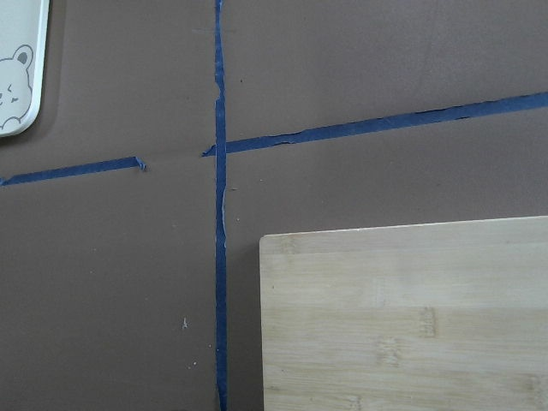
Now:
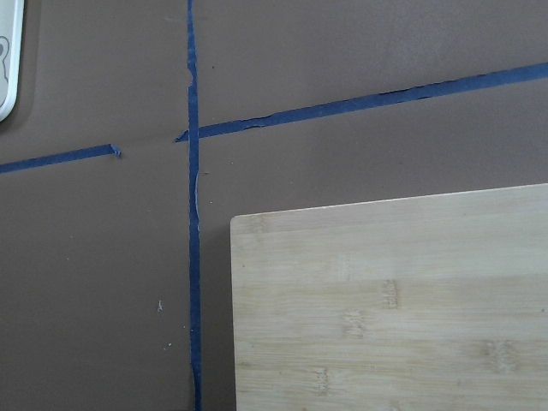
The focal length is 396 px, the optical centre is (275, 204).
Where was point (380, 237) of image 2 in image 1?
[417, 262]
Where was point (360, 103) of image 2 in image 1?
[396, 121]
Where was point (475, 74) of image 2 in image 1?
[518, 94]
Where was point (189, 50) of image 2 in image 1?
[217, 63]
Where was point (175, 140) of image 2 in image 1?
[201, 155]
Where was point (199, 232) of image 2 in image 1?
[226, 250]
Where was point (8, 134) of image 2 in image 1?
[32, 143]
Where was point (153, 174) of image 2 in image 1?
[179, 188]
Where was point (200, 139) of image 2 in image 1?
[228, 155]
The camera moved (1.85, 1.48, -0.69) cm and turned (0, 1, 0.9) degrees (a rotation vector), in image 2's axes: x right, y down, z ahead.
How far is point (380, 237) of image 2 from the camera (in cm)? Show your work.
In image 1: (417, 262)
Lens distortion: small
With the camera's turn undone = (417, 262) rotated by (0, -1, -0.9) degrees = (410, 259)
Disparity in x = 410 − 380 = 30 px
Pixels from centre = 410 − 275 = 135 px
Depth = (focal length × move right − pixels from centre × move ahead) ÷ disparity = (396 × 1.85 − 135 × (-0.69)) ÷ 30 = (732.6 − (-93.15)) ÷ 30 = 825.75 ÷ 30 = 27.5 cm
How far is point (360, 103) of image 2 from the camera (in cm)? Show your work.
In image 1: (396, 121)
Lens distortion: small
With the camera's turn undone = (396, 121) rotated by (0, -1, -0.9) degrees = (387, 120)
Disparity in x = 387 − 360 = 27 px
Pixels from centre = 387 − 275 = 112 px
Depth = (focal length × move right − pixels from centre × move ahead) ÷ disparity = (396 × 1.85 − 112 × (-0.69)) ÷ 27 = (732.6 − (-77.28)) ÷ 27 = 809.88 ÷ 27 = 30.0 cm
